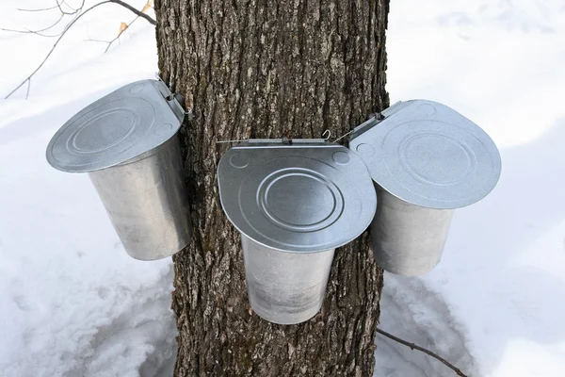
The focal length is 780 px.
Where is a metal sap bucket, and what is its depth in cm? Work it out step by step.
Pixel: (132, 165)
Endpoints: (107, 95), (164, 257)
Size in the image = sqrt((164 - 107)^2 + (257 - 95)^2) = 172 px
Actual size ≈ 32.0 cm
Depth = focal length * actual size / size in the image = 780 * 32.0 / 172 = 145.1 cm
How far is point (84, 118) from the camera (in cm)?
148.9
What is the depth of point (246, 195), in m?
1.342
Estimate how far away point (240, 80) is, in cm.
144.4
